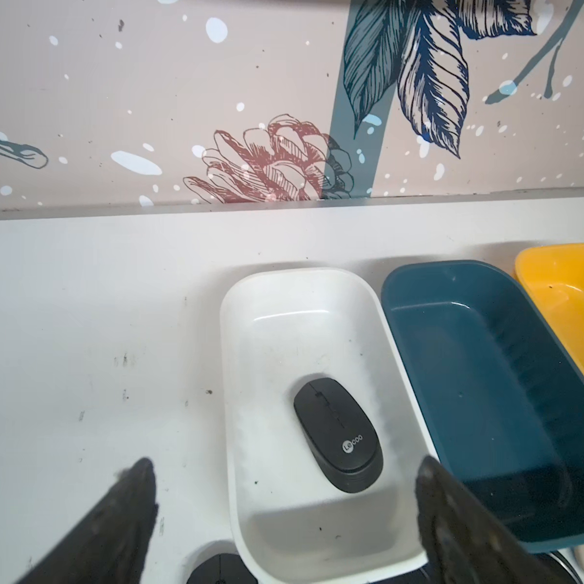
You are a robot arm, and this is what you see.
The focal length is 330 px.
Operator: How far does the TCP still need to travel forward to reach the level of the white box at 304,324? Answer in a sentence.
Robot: The white box at 304,324 is 264 mm ahead.
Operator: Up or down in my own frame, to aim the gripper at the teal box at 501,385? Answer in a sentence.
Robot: The gripper should go down.
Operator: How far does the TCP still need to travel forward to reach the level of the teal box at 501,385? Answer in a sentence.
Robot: The teal box at 501,385 is 212 mm ahead.
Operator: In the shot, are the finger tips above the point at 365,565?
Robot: Yes.
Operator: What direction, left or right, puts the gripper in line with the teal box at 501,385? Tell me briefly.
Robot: Going by the photo, right.
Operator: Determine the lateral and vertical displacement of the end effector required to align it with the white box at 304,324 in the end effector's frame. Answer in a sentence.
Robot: It's 25 mm right and 125 mm down.
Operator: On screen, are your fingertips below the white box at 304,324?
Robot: Yes.
